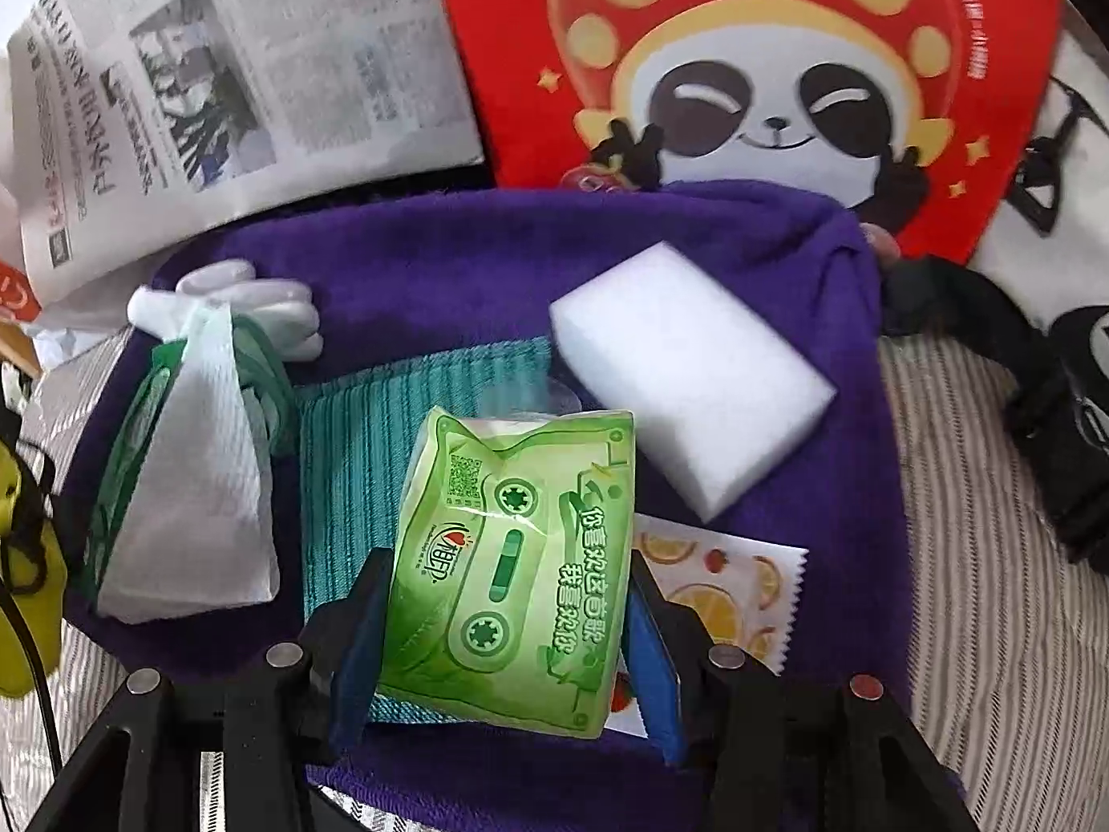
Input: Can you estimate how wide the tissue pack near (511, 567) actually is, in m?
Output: 0.05
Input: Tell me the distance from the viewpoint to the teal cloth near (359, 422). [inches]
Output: 6
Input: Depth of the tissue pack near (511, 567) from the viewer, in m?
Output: 0.10
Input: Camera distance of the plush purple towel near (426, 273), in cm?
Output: 20
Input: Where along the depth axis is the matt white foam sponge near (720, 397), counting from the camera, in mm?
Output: 125
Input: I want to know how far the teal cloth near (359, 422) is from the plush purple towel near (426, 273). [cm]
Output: 8
